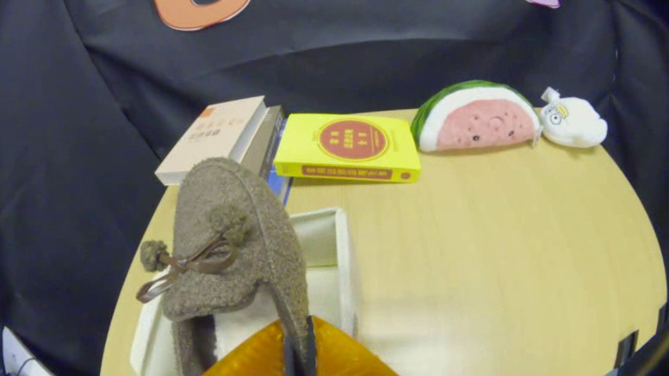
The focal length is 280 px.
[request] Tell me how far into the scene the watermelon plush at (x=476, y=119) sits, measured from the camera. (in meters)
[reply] Around 0.48 meters.
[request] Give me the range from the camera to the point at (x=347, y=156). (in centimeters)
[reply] Around 49 centimeters.
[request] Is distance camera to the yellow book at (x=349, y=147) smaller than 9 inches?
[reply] No.
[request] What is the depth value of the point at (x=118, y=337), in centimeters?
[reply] Estimated at 30 centimeters.
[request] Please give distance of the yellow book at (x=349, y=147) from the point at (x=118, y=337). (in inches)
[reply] The distance is about 24 inches.
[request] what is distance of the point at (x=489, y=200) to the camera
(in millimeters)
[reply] The point at (x=489, y=200) sits about 446 millimeters away.
